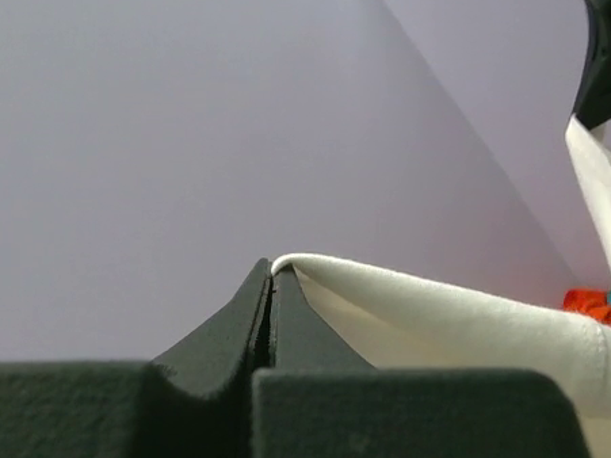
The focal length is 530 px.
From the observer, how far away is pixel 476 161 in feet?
3.379

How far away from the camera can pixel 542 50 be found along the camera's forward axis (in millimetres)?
868

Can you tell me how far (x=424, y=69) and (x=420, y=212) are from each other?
28.3 cm

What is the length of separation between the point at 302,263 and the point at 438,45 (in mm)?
962

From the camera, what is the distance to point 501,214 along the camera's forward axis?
103.2 cm

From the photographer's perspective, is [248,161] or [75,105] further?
[248,161]

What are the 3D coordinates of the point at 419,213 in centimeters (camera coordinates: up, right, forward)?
(2.9, 20.5, 96.1)

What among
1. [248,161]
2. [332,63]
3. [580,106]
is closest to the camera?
[580,106]

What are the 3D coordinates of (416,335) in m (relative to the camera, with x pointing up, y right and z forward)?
(-0.032, 0.033, 0.160)

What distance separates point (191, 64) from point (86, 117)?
18.7 cm

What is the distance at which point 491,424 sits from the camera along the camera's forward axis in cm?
3.2

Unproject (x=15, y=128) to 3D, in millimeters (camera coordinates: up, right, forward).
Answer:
(143, -410, 733)

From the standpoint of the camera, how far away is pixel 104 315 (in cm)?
73.7

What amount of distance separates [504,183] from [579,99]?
636mm

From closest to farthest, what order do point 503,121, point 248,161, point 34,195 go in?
point 34,195 → point 248,161 → point 503,121

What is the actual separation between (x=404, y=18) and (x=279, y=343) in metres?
1.038

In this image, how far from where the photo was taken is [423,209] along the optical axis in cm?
96.6

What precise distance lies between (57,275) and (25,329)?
3.16 inches

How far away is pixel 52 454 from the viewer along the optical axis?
31 millimetres

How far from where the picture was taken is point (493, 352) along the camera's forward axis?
0.163 m

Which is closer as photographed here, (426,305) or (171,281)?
(426,305)

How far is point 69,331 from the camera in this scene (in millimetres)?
717
